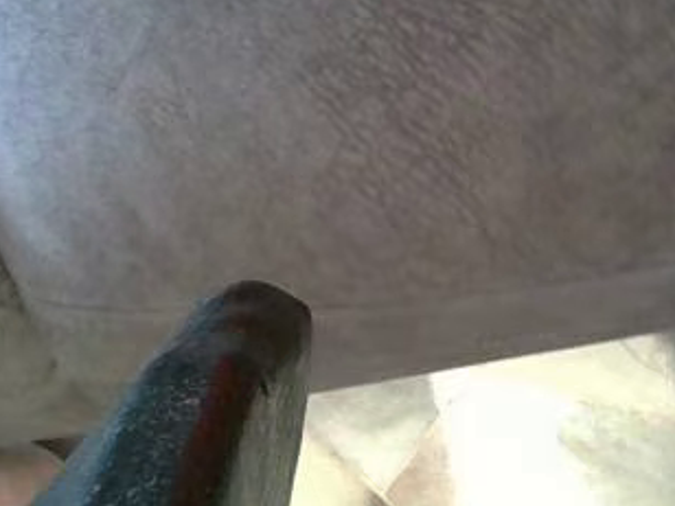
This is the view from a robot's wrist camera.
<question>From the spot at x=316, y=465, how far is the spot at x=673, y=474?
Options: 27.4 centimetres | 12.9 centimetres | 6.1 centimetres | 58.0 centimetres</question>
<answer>27.4 centimetres</answer>
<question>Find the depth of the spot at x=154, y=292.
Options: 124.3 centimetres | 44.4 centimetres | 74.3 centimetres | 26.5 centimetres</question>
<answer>26.5 centimetres</answer>
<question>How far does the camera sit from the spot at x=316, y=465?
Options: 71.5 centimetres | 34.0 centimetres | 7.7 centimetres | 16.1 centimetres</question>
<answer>71.5 centimetres</answer>
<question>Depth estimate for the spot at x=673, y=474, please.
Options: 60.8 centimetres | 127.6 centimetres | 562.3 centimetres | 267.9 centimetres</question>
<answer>60.8 centimetres</answer>
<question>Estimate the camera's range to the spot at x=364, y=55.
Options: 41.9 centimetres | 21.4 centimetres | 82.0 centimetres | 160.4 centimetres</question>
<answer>21.4 centimetres</answer>
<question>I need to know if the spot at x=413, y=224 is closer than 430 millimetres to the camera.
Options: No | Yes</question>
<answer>Yes</answer>
